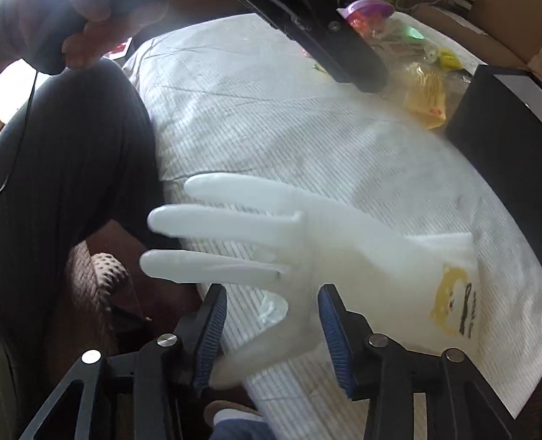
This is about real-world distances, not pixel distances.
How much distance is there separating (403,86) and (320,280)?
31.8 cm

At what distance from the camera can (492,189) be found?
247mm

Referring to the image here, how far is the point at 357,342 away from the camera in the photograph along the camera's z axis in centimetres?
7.4

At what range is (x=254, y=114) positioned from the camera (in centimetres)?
30.1

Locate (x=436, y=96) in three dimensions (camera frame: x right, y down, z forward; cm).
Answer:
(24.1, -18.0, 30.1)

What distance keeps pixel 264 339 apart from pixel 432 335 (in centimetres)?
13.0

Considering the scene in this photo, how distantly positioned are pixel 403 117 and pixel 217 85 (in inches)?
10.38

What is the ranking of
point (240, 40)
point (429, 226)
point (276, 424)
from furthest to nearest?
point (240, 40)
point (429, 226)
point (276, 424)

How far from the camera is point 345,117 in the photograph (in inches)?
11.96

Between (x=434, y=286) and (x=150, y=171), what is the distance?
304mm

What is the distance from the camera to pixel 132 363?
0.07 meters

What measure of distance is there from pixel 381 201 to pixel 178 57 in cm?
41.8

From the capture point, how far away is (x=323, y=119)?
0.30 meters

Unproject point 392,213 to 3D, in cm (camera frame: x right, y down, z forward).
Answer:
(11.5, -0.7, 23.3)

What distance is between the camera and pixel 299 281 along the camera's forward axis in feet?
0.58

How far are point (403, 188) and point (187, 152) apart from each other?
0.759 ft

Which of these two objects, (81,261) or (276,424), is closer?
(276,424)

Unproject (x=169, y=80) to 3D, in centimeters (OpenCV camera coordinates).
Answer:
(-15.9, -21.7, 35.0)

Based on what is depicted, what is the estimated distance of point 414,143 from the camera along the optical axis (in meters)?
0.29

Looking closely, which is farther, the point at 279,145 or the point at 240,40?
the point at 240,40

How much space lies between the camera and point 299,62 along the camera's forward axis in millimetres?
376

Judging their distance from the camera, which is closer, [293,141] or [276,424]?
[276,424]

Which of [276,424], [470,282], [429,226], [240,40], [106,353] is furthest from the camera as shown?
[240,40]
